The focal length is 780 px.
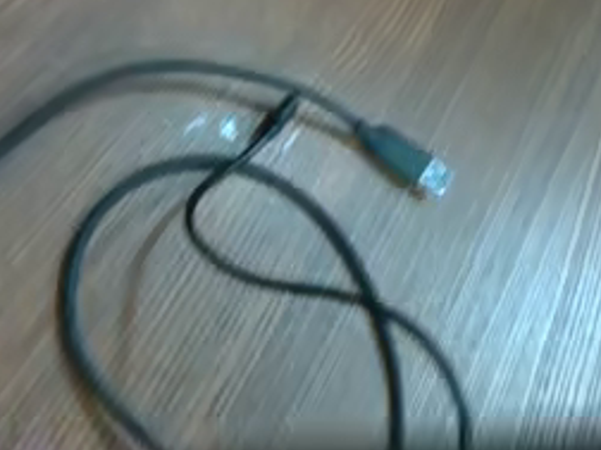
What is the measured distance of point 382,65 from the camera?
1.151 ft

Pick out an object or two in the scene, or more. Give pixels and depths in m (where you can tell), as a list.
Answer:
- cables (375, 322)
- silver-tipped plug (413, 167): 0.331 m

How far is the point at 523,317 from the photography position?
0.345m

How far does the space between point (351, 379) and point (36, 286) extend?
4.44 inches

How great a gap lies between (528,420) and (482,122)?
14.4 cm

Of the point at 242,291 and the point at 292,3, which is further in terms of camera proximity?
the point at 292,3

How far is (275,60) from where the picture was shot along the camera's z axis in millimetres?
323

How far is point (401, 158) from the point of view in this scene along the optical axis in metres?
0.330

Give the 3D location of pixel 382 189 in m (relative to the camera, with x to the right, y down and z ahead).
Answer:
(0.036, -0.015, 0.328)

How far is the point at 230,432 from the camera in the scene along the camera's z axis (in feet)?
0.869

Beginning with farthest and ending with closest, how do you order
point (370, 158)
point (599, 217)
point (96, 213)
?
point (599, 217)
point (370, 158)
point (96, 213)

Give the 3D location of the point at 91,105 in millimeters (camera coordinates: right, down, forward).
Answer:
(-68, -40, 279)

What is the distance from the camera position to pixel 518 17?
1.350ft

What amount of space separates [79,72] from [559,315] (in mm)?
231

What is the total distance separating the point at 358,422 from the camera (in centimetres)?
28.8

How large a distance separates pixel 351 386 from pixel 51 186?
0.124 m

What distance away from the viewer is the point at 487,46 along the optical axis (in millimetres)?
392

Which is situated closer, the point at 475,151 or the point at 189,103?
the point at 189,103
